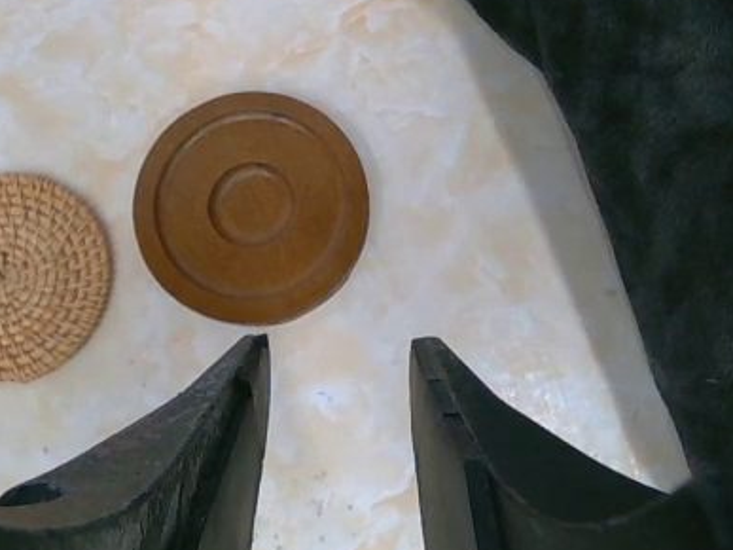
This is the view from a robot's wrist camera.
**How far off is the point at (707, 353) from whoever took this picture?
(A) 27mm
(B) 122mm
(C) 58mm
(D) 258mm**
D

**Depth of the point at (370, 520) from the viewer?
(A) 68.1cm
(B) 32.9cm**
B

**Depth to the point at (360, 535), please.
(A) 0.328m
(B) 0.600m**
A

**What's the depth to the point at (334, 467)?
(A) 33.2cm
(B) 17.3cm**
A

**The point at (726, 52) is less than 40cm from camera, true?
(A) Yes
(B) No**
A

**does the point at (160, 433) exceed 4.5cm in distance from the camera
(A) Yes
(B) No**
A

